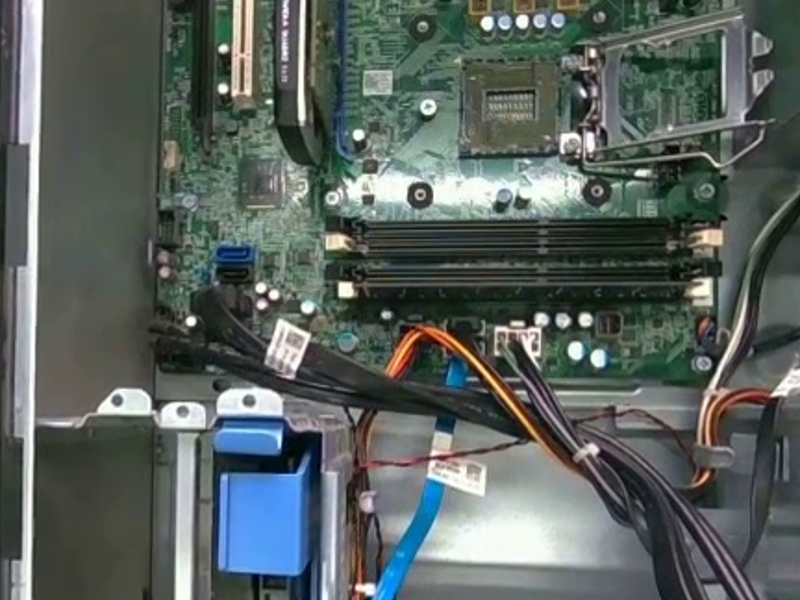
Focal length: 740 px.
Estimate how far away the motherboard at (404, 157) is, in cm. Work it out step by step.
Real size ≈ 24.7 cm
Opposite edges: (161, 145), (721, 173)
Apparent size = √((721 − 161)² + (173 − 145)²) = 561 px
Depth = focal length × real size ÷ apparent size = 740 × 24.7 ÷ 561 = 32.6 cm
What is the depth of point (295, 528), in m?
0.19
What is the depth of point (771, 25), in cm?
28.2
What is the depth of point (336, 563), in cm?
20.4
